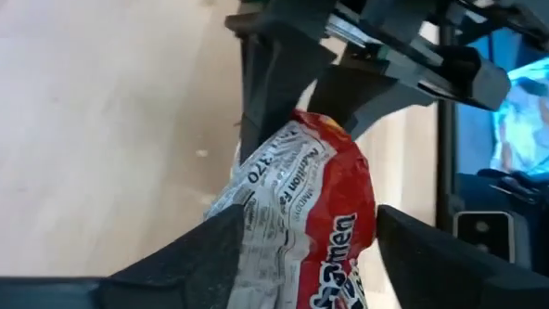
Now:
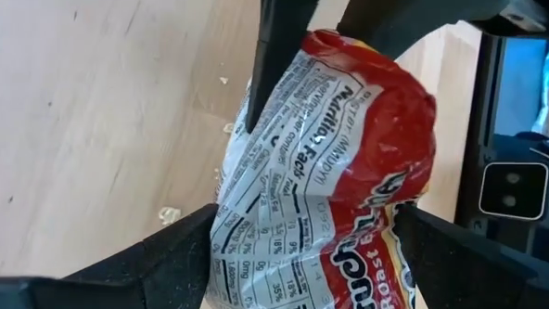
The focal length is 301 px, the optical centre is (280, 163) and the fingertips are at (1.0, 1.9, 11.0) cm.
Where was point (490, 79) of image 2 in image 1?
[449, 123]
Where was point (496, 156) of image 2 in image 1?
[464, 204]
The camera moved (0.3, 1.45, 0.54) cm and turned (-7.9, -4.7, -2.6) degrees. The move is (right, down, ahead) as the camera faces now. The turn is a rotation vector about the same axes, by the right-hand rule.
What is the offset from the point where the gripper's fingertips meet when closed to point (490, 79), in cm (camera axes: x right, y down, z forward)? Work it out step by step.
In image 1: (449, 123)
Lens distortion: small, but the shift is too small to rely on once the turn is undone
Depth by eye ≈ 27.0 cm
Right of the camera ≈ 19.1 cm
Down from the camera ≈ -7.7 cm
From the fingertips = (right, down, depth) − fingertips = (19.1, -7.7, 27.0) − (1.0, 1.9, 11.0) = (18.1, -9.6, 16.0) cm
Would closing now pinch that exact spot? no
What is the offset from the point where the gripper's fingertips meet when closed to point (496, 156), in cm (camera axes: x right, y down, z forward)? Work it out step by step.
In image 1: (464, 204)
Lens distortion: small
With the camera's turn undone = (464, 204) rotated by (7.9, 4.7, 2.6) degrees = (496, 173)
Shift in y = 173 − 156 = 17 px
Pixels from centre = 173 − 163 = 10 px
Depth = (focal length × move down − pixels from centre × move ahead) / shift = (301 × 1.45 − 10 × 0.54) / 17 = (436.45 − 5.4) / 17 = 431.05 / 17 = 25.4 cm
Right of the camera ≈ 18.5 cm
Down from the camera ≈ -0.6 cm
From the fingertips = (right, down, depth) − fingertips = (18.5, -0.6, 25.4) − (1.0, 1.9, 11.0) = (17.5, -2.5, 14.4) cm
Would closing now pinch that exact spot? no
